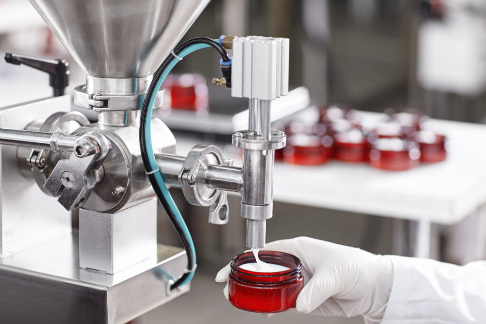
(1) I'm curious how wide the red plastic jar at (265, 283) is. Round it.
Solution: about 7 centimeters
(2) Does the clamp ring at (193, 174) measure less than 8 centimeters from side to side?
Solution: yes
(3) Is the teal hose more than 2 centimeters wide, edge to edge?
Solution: no
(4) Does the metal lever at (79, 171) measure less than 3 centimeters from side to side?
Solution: no
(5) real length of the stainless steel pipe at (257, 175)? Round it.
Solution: about 14 centimeters
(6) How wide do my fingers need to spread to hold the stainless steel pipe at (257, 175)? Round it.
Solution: about 3 centimeters
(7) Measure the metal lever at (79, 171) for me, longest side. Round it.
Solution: about 8 centimeters
